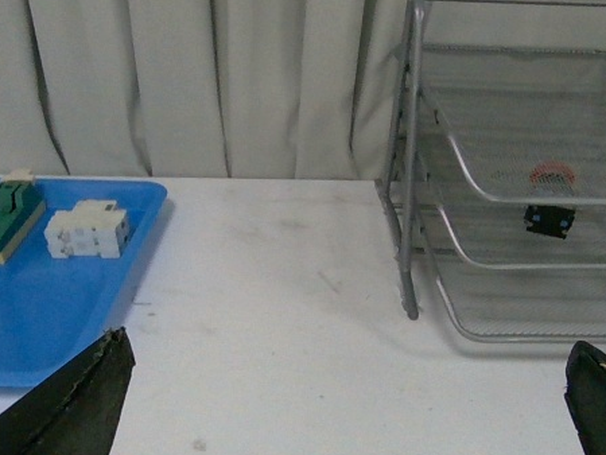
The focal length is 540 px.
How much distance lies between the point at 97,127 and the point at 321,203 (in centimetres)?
31.0

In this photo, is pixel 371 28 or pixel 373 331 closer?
pixel 373 331

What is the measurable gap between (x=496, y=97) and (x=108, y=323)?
1.731 ft

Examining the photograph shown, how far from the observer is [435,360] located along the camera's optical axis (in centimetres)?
45.9

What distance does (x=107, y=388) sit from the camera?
0.289ft

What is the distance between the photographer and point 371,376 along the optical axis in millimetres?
442

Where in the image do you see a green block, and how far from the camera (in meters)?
(0, 224), 0.568 meters

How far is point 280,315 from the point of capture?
502 mm

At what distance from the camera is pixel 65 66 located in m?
0.648

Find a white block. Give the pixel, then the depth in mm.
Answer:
(85, 229), 552 mm

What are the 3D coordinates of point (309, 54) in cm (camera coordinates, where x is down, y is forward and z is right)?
(-20.4, 63.3, 0.7)

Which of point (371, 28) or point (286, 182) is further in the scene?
point (286, 182)

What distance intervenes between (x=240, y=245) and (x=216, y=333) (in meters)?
0.141

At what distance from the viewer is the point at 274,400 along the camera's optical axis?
419mm

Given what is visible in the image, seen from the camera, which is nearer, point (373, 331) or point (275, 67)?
point (373, 331)

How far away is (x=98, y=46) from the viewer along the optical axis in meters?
0.632

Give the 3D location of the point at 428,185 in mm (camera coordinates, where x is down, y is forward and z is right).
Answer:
(-39, 496, 115)

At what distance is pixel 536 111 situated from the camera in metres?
0.689

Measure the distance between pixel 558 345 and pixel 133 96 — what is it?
557 millimetres
